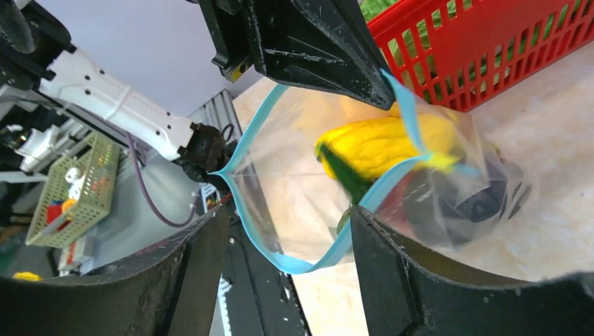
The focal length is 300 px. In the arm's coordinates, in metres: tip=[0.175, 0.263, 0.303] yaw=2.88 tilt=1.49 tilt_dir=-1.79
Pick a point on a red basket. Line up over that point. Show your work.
Red basket: at (506, 35)
Going straight down, the gripper lands at: (400, 310)
Offset right in the picture ≈ 0.188 m
Offset up in the picture ≈ 0.244 m
Picture right, in the arm's axes = (cos(yaw), sin(yaw)) = (cos(2.88), sin(2.88)) = (-0.966, 0.259)
Picture up, in the arm's axes = (-sin(yaw), cos(yaw)) = (-0.259, -0.966)
Move = offset right · picture right + offset up · picture up = 0.188 · (-0.966, 0.259) + 0.244 · (-0.259, -0.966) = (-0.245, -0.187) m
Goal = tip + move = (0.175, 0.263) + (-0.245, -0.187) = (-0.070, 0.076) m
Length of the move = √((-0.245)² + (-0.187)²) = 0.308 m
Lined up to begin with (within 0.02 m)? 0.308 ≥ 0.02, so no
